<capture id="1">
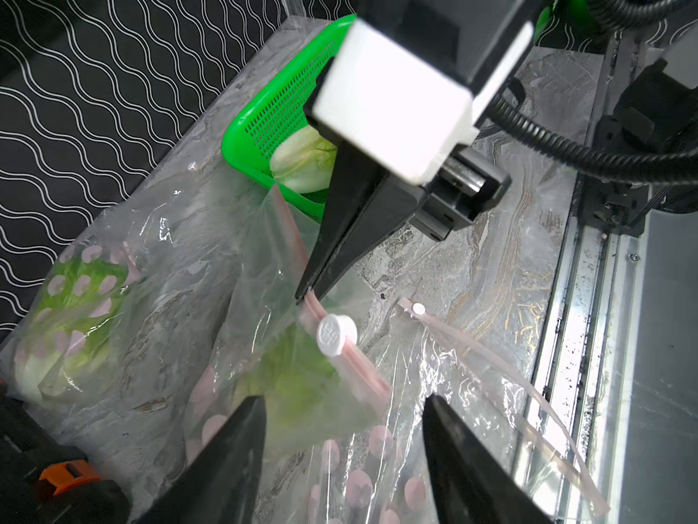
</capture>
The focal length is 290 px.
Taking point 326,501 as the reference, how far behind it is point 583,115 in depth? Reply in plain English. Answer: That's about 152 mm.
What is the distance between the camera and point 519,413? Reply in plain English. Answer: I'd say 332 mm.
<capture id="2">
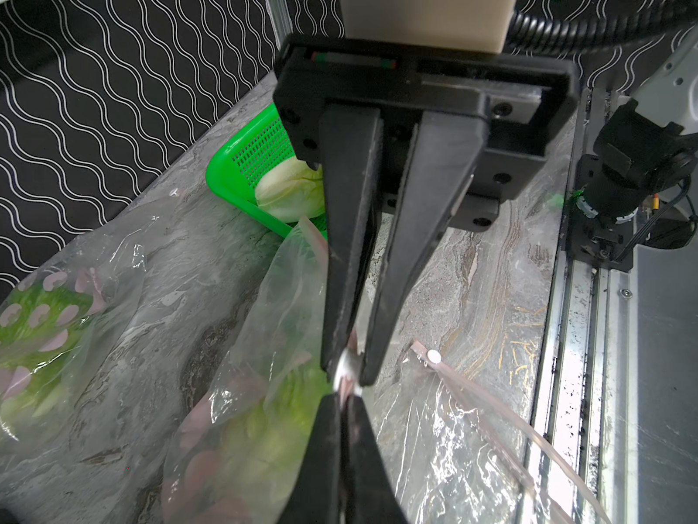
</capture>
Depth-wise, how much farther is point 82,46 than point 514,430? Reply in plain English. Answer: Looks like 141 mm.
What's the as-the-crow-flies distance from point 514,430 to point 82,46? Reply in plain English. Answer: They're about 792 mm apart.
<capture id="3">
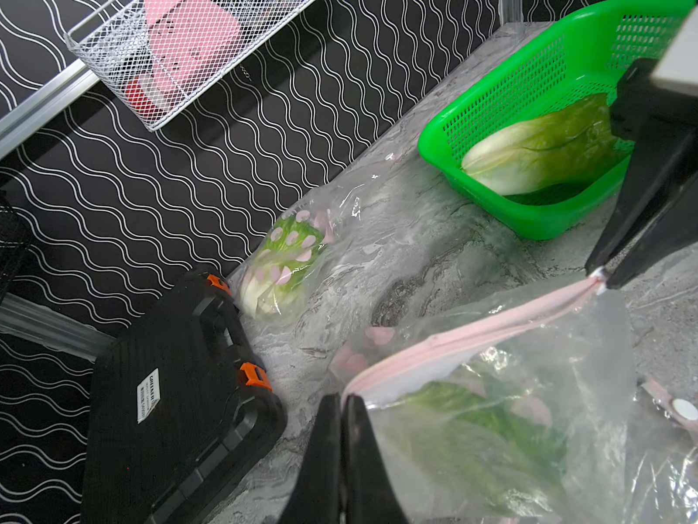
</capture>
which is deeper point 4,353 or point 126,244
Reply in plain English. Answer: Point 126,244 is the more distant one.
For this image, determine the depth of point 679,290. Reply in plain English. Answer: About 305 mm.
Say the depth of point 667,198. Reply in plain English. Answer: 146 mm.
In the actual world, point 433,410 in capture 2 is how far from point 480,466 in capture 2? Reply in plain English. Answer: Close to 61 mm.
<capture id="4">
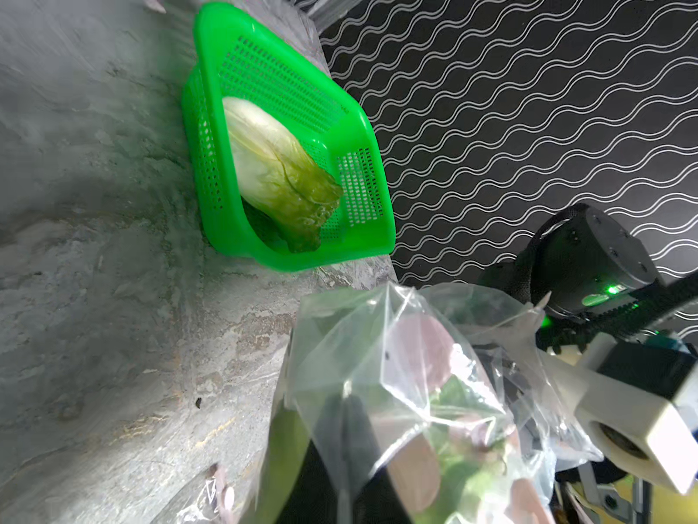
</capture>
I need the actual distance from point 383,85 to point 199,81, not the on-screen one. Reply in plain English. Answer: My estimate is 535 mm.
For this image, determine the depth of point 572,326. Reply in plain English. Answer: I'd say 227 mm.
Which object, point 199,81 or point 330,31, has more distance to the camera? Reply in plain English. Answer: Point 330,31, I'd say.
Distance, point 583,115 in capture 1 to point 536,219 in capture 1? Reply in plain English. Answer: My estimate is 216 mm.
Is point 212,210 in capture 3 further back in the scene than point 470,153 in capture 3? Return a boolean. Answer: true
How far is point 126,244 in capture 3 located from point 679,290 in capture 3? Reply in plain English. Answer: Somewhere around 798 mm.
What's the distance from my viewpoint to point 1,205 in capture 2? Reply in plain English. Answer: It's 435 mm away.
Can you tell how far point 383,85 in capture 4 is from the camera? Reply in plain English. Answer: About 701 mm.
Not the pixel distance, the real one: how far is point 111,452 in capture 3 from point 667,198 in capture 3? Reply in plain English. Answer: ~623 mm
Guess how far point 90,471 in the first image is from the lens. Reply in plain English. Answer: I'd say 344 mm.
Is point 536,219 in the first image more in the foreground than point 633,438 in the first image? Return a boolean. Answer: false
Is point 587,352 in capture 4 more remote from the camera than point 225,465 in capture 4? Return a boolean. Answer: false
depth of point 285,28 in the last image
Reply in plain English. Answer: Depth: 562 mm.
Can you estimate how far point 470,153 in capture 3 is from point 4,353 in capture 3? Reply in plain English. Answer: Just about 748 mm.
